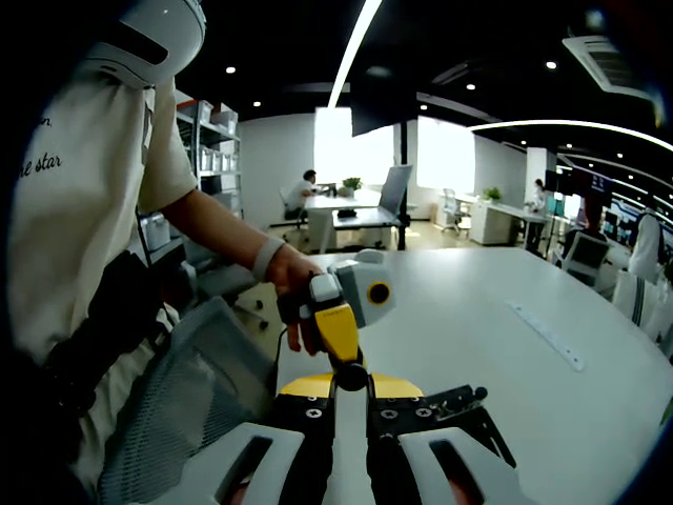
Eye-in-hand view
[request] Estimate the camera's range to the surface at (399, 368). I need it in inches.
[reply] approx. 13.6 inches
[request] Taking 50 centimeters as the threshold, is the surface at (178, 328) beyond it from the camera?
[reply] no
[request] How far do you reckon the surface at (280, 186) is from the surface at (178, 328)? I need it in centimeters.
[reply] approx. 426.8 centimeters
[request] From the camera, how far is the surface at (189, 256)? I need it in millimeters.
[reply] approx. 1492 millimeters
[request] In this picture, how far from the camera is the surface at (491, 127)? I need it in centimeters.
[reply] approx. 394.8 centimeters
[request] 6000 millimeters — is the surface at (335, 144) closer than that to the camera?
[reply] yes
